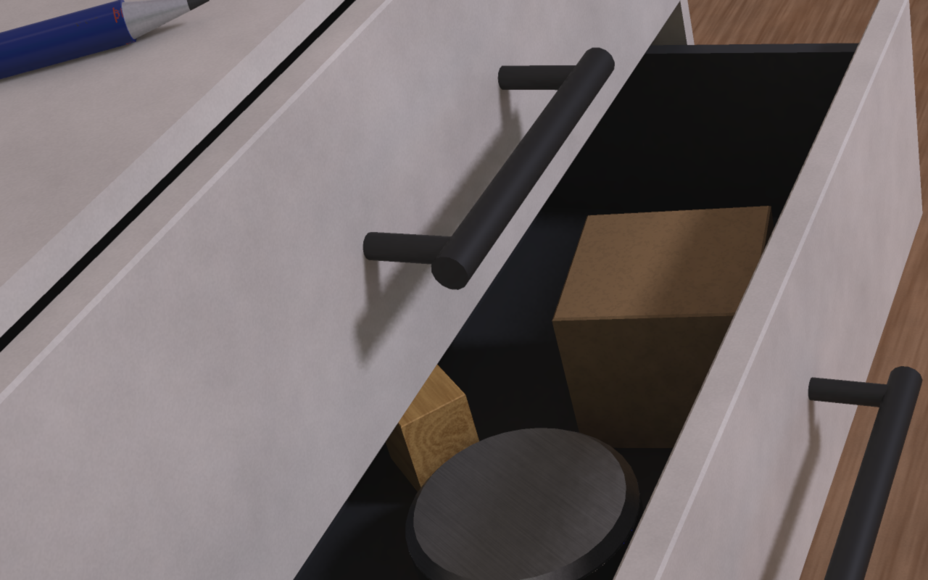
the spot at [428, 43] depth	42.9 centimetres
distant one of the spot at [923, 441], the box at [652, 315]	The spot at [923, 441]
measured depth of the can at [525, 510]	51.0 centimetres
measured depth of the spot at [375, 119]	40.6 centimetres
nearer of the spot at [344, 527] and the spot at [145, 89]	The spot at [145, 89]
